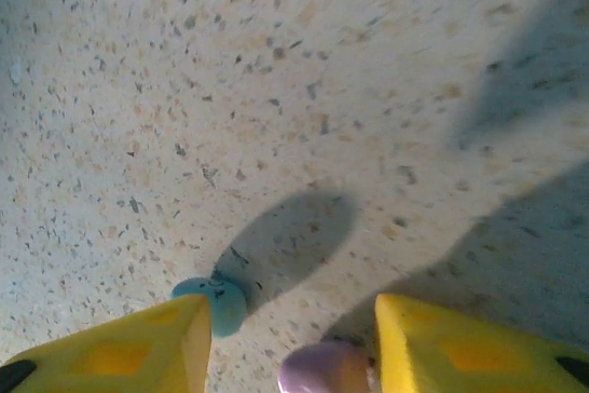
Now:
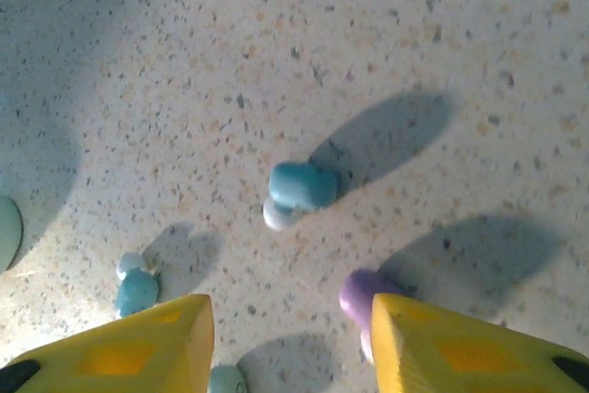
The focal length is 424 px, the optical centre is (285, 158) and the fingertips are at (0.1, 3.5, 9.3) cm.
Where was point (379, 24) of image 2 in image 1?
[261, 115]
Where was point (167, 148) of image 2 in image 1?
[70, 257]
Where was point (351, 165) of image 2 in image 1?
[258, 275]
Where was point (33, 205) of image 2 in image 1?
out of view
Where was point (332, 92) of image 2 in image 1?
[226, 193]
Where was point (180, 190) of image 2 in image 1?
[91, 303]
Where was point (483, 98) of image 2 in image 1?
[385, 197]
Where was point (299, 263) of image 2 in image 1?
[224, 383]
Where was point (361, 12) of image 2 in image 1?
[241, 102]
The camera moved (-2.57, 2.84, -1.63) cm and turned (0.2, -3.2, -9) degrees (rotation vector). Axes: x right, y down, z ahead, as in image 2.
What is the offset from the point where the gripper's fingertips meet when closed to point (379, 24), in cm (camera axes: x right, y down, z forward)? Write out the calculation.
Same point in image 1: (261, 115)
Lens distortion: small
Without the rotation = (261, 115) rotated by (-0.2, 3.2, 9) degrees = (292, 115)
Parallax in y = 115 - 24 = 91 px
Pixels from centre = 115 - 158 = -43 px
Depth = (focal length * move down - pixels from centre * move ahead) / parallax = (424 * 2.84 - (-43) * (-1.63)) / 91 = (1204.16 - 70.09) / 91 = 1134.07 / 91 = 12.5 cm
Right of the camera = (x - centre x) * depth / focal length = (379 - 285) * 12.5 / 424 = 2.8 cm
Down from the camera = (y - centre y) * depth / focal length = (24 - 158) * 12.5 / 424 = -4.0 cm
From the fingertips = (right, down, depth) - fingertips = (2.8, -4.0, 12.5) - (0.1, 3.5, 9.3) = (2.7, -7.5, 3.2) cm
Would closing now pinch that exact spot? no
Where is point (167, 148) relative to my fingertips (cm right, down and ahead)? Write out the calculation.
Same point in image 1: (70, 257)
Lens distortion: small
Without the rotation = (70, 257) rotated by (-0.2, 3.2, 9) degrees = (86, 224)
Parallax in x = 86 - 167 = -81 px
Pixels from centre = 86 - 285 = -199 px
Depth = (focal length * move right - pixels from centre * move ahead) / parallax = (424 * (-2.57) - (-199) * (-1.63)) / (-81) = (-1089.68 - 324.37) / (-81) = -1414.05 / (-81) = 17.5 cm
Right of the camera = (x - centre x) * depth / focal length = (167 - 285) * 17.5 / 424 = -4.9 cm
Down from the camera = (y - centre y) * depth / focal length = (148 - 158) * 17.5 / 424 = -0.4 cm
From the fingertips = (right, down, depth) - fingertips = (-4.9, -0.4, 17.5) - (0.1, 3.5, 9.3) = (-5.0, -3.9, 8.2) cm
Would closing now pinch that exact spot? no
